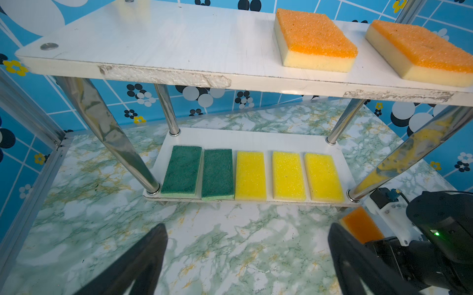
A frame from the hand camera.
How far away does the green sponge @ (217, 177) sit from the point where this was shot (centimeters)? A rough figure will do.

37 cm.

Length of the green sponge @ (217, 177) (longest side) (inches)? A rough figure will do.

5 in.

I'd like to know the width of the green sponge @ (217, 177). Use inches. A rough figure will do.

3 in.

